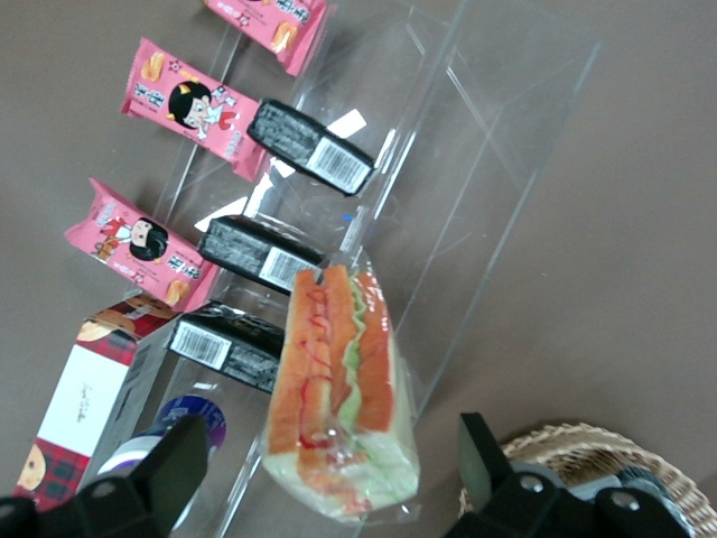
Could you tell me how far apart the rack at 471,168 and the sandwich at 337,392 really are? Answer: That's roughly 281 mm.
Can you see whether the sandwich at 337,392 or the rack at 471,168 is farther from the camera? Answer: It would be the rack.
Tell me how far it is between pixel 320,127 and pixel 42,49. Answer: I get 309 mm.
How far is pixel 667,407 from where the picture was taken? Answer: Its depth is about 413 mm.
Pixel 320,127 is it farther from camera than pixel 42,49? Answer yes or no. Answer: no
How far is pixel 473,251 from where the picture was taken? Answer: Its depth is about 395 mm.
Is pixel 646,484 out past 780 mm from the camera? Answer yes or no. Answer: no
